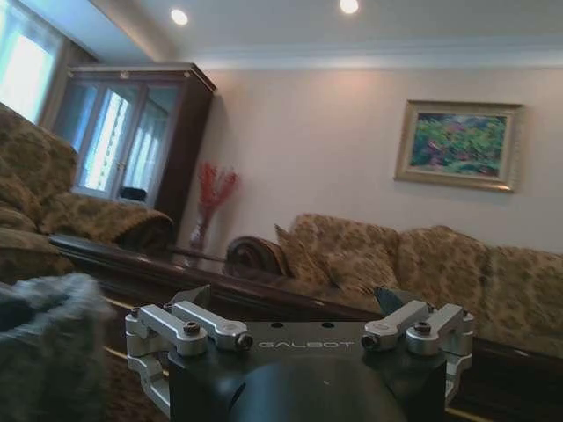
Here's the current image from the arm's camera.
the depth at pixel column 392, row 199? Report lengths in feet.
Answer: 8.1 ft.
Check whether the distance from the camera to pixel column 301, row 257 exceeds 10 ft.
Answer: No.
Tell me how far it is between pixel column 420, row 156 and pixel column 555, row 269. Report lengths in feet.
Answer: 3.5 ft.
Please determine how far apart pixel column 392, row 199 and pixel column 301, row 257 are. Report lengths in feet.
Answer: 3.2 ft.
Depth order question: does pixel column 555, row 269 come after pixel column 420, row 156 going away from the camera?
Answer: No.
